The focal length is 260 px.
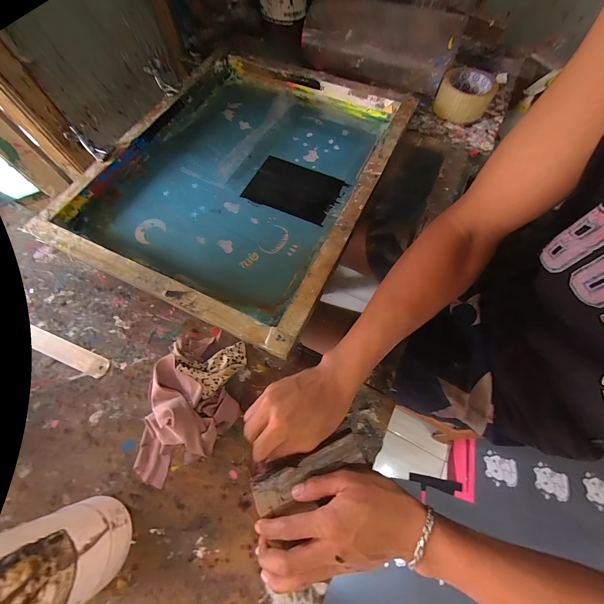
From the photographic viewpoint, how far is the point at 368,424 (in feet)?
1.081

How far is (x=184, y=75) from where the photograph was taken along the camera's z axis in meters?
0.650

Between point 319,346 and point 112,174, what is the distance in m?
0.465

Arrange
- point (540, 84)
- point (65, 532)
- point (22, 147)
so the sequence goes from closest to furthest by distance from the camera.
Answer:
1. point (65, 532)
2. point (22, 147)
3. point (540, 84)

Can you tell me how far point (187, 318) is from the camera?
1.258 feet

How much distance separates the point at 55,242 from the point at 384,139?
1.807 feet

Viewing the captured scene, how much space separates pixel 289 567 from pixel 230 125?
0.686 meters

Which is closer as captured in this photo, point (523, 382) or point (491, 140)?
point (523, 382)

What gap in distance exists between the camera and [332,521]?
24.1cm

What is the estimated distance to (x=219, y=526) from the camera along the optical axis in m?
0.289

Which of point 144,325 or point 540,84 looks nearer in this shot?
point 144,325

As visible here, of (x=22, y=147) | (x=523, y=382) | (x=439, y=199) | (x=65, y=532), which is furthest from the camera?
(x=22, y=147)

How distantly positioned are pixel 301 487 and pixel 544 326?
31.6cm

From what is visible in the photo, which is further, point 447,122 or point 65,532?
point 447,122

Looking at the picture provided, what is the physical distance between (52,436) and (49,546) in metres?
0.159

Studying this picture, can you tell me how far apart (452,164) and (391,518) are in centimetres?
56.3

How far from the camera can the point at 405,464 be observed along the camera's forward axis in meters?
0.863

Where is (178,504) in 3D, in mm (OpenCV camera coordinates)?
(-138, 228, 295)

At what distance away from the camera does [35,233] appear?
1.294 ft

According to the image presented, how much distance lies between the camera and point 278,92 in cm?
56.2

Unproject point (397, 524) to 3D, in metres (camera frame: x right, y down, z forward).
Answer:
(0.087, 0.202, 0.239)

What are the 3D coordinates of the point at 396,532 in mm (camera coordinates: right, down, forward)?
(85, 207, 237)

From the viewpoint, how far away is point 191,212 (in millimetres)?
454
